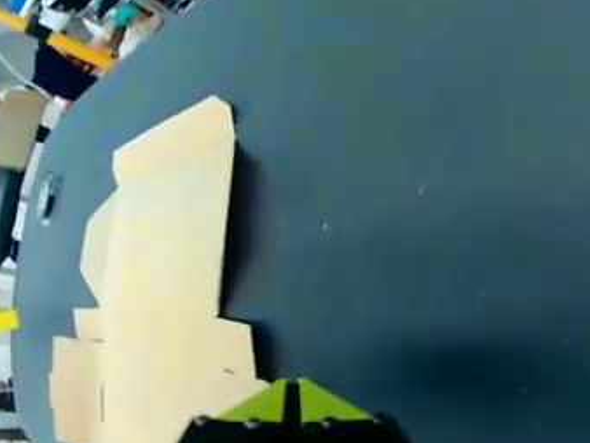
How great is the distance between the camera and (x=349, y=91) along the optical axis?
0.232m

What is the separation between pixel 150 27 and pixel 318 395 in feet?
8.661

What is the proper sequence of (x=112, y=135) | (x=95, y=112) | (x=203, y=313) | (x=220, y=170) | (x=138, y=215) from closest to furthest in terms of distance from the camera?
(x=203, y=313) < (x=220, y=170) < (x=138, y=215) < (x=112, y=135) < (x=95, y=112)

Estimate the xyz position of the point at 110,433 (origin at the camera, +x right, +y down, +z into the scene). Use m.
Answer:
(-0.194, 0.222, 0.303)

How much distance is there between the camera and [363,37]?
0.237m

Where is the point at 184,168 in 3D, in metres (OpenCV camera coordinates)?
(-0.099, -0.048, 0.314)

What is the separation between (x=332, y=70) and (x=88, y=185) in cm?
39.2

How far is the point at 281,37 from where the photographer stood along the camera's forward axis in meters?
0.289

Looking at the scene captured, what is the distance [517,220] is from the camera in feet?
0.505

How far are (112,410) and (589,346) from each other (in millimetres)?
398

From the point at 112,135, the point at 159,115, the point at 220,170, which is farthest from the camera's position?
the point at 112,135

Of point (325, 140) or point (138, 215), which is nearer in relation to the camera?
point (325, 140)

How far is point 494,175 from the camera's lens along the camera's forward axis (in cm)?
16.5

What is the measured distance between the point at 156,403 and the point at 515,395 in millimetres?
271

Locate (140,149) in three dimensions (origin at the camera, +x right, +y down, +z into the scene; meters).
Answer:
(-0.158, -0.076, 0.347)

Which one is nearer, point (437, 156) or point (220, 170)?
point (437, 156)

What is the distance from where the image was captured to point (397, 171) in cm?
19.8

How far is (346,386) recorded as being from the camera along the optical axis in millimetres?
182

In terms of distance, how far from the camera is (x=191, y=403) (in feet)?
0.802

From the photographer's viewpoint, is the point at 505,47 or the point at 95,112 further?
the point at 95,112

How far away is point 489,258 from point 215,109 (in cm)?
23.1

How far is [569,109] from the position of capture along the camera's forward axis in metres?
0.146

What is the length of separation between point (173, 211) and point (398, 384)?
230 millimetres
